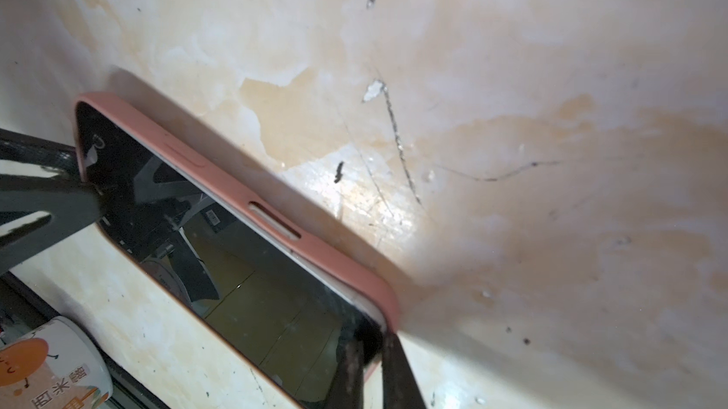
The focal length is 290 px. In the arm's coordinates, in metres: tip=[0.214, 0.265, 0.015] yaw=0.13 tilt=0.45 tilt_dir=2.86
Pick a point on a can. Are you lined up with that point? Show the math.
Can: at (31, 384)
Where the gripper would land: (370, 345)
Offset right in the picture ≈ -0.229 m
Offset up in the picture ≈ -0.094 m
Picture right, in the arm's axes = (cos(yaw), sin(yaw)) = (cos(0.13), sin(0.13)) = (0.992, 0.130)
Picture up, in the arm's axes = (-sin(yaw), cos(yaw)) = (-0.130, 0.992)
Move = offset right × picture right + offset up × picture up = -0.229 × (0.992, 0.130) + (-0.094) × (-0.130, 0.992) = (-0.215, -0.123) m
New position = tip + move = (0.214, 0.265) + (-0.215, -0.123) = (-0.001, 0.142) m
Distance to move = √((-0.215)² + (-0.123)²) = 0.248 m
Lined up (within 0.02 m)? 0.248 ≥ 0.02, so no
